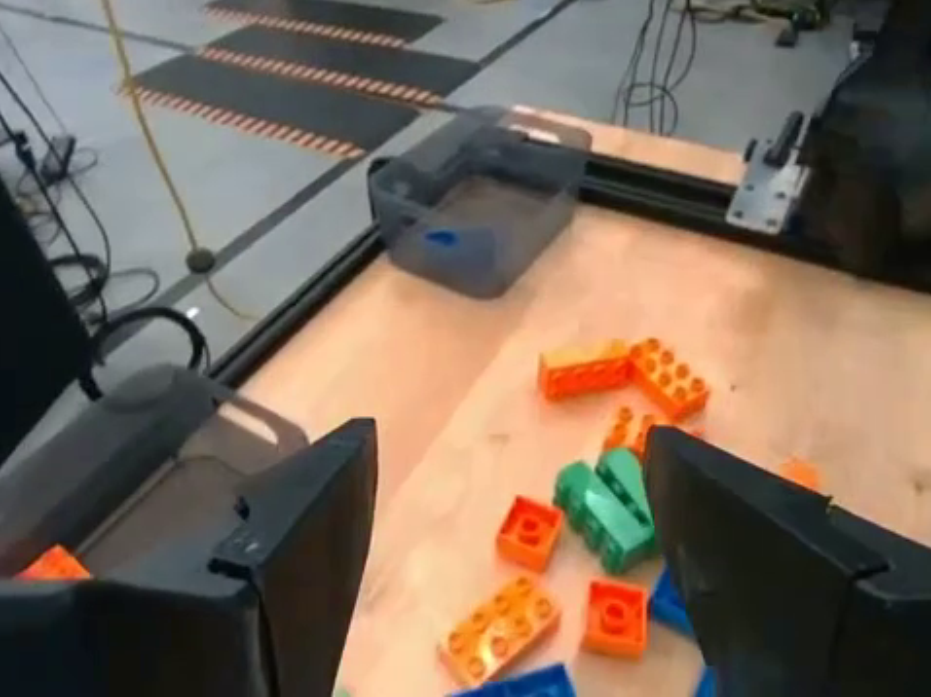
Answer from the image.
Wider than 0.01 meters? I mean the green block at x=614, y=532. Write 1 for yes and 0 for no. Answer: 1
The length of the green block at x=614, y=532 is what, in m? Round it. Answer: 0.07
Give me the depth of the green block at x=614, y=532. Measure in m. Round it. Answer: 0.37
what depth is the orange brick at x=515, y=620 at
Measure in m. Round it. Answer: 0.34
